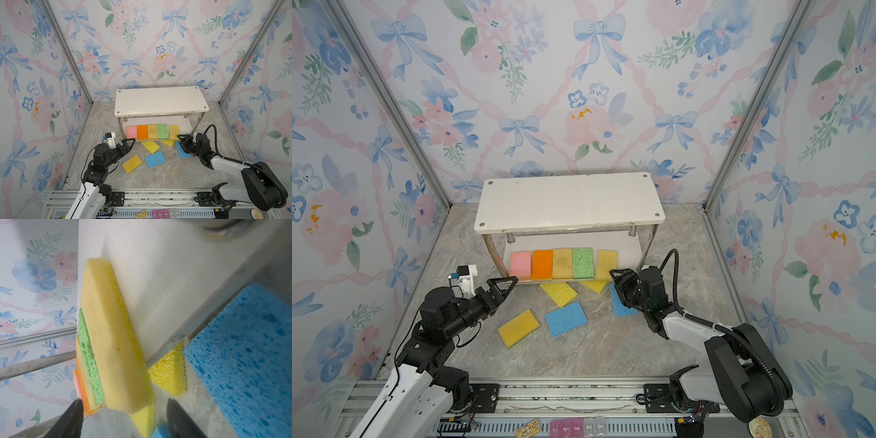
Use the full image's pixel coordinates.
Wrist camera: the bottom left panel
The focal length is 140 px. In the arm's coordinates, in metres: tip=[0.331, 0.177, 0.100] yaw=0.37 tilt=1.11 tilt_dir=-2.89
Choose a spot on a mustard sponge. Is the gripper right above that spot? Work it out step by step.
Mustard sponge: pixel (108, 335)
Going straight down, the gripper lands at: (138, 402)
Gap right in the image ~ -0.036 m
Gap up in the image ~ 0.035 m
Image right, in the arm's axes = (cos(yaw), sin(yaw)) = (cos(0.37), sin(0.37)) = (0.932, 0.362)
Image up, in the arm's axes = (-sin(yaw), cos(yaw)) = (-0.362, 0.932)
Move = gap right * image right + gap up * image up = -0.036 * (0.932, 0.362) + 0.035 * (-0.362, 0.932) = (-0.046, 0.020) m
Goal = tip + move = (0.331, 0.177) + (-0.046, 0.020) = (0.285, 0.197) m
Length of the move = sqrt((-0.046)**2 + 0.020**2) = 0.050 m
Lined up (within 0.02 m)? 0.050 >= 0.02, so no
